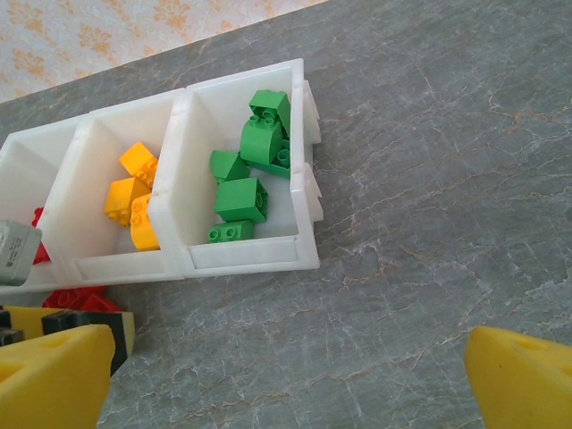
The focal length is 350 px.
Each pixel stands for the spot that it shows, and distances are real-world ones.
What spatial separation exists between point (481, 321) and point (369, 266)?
87 mm

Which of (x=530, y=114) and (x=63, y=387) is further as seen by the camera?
(x=530, y=114)

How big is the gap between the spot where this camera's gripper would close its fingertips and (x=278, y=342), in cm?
19.9

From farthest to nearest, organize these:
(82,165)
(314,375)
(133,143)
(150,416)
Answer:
(133,143), (82,165), (150,416), (314,375)

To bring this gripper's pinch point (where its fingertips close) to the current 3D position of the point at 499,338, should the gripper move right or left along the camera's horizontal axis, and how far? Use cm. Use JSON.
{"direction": "right", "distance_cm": 4.9}

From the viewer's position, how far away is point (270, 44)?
47.1 centimetres

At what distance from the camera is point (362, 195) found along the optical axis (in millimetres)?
319

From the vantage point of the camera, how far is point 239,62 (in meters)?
0.471

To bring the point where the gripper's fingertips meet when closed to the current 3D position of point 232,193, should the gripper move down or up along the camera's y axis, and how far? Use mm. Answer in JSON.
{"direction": "up", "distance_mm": 52}

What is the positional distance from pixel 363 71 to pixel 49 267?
374mm

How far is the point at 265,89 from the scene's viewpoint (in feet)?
1.066

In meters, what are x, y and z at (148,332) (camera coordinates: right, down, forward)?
(-0.130, 0.111, 0.320)

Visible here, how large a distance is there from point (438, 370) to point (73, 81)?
0.677 metres

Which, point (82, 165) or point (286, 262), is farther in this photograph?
point (82, 165)

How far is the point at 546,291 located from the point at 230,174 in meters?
0.270

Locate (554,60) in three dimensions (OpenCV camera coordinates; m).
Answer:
(0.248, -0.142, 0.325)

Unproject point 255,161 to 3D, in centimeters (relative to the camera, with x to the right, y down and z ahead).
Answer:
(-3.3, -4.8, 33.1)

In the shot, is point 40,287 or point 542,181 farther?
point 40,287

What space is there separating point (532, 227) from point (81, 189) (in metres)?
0.400

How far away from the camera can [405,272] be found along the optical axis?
0.902 ft

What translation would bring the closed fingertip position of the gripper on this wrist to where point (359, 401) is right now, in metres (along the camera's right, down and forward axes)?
(0.049, 0.098, 0.150)

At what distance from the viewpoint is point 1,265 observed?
0.227 m

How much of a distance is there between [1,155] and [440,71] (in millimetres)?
490

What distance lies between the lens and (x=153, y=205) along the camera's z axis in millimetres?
279

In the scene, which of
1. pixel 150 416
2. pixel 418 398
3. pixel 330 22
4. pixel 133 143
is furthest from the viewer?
pixel 330 22

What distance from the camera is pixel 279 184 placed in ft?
1.142

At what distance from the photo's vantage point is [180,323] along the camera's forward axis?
314 mm
